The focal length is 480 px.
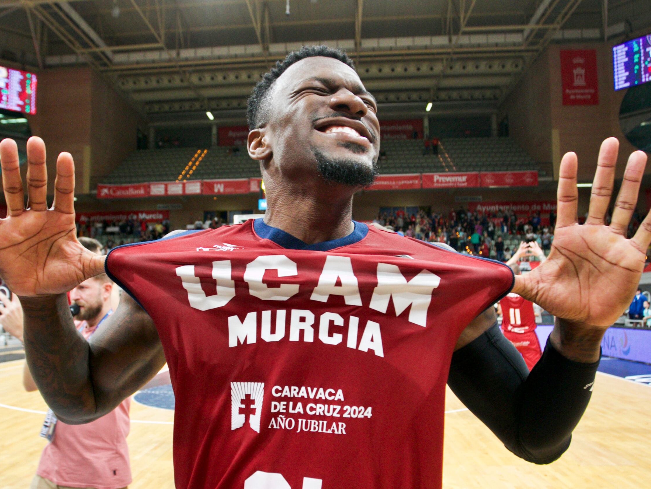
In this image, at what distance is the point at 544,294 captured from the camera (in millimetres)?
1271

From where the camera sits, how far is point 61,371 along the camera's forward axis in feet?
4.57

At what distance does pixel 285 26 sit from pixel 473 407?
2377cm

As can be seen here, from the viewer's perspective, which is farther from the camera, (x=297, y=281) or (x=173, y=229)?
(x=173, y=229)

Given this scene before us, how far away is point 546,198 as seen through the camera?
955 inches

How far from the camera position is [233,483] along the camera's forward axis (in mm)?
1154

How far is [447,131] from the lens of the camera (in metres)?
28.4

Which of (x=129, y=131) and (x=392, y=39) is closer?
(x=392, y=39)

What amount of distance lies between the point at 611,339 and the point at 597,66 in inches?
606

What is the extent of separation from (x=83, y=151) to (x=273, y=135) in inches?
982

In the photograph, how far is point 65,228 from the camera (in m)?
1.38

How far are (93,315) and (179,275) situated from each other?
2.43 meters

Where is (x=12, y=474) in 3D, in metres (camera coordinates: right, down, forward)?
(-3.16, 2.32, 4.82)

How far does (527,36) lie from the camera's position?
21.2 metres

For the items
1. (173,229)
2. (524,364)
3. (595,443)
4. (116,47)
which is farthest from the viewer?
(173,229)

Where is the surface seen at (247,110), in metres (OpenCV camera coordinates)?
(-0.31, -0.54, 1.92)

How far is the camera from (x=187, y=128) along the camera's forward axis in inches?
1179

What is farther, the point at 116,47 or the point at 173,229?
the point at 173,229

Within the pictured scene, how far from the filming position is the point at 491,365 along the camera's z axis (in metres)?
1.48

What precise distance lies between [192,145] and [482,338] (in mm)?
30252

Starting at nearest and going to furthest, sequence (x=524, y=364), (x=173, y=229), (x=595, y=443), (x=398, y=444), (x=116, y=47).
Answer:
(x=398, y=444), (x=524, y=364), (x=595, y=443), (x=116, y=47), (x=173, y=229)

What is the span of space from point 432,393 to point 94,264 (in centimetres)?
99

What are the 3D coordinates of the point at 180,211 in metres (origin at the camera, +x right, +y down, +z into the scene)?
(-8.00, -1.79, 26.30)
